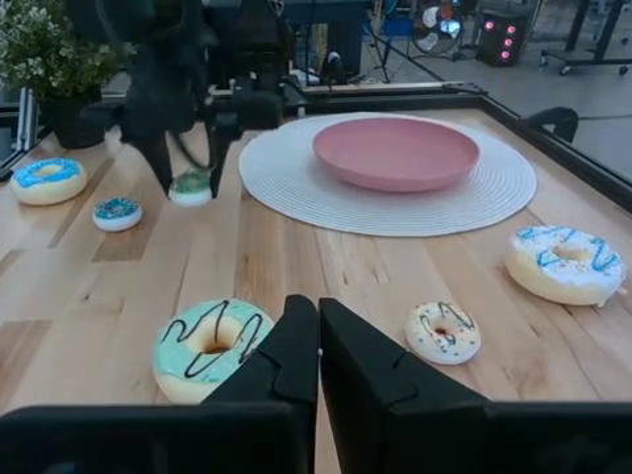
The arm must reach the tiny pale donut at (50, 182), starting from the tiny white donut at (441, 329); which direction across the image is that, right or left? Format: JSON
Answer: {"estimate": "left"}
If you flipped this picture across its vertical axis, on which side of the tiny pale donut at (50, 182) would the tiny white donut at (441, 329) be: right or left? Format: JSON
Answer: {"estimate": "left"}
